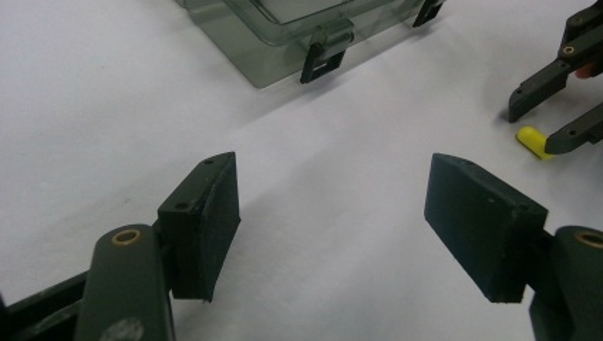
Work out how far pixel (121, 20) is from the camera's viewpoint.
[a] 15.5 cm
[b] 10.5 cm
[a]
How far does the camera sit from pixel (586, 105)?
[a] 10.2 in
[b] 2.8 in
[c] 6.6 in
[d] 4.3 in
[a]
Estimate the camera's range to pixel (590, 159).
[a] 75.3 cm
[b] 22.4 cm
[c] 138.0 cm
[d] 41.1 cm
[b]
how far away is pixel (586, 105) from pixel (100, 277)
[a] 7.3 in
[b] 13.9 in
[b]
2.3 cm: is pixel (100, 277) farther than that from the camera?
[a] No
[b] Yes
[b]
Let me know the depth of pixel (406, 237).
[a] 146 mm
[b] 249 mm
[a]
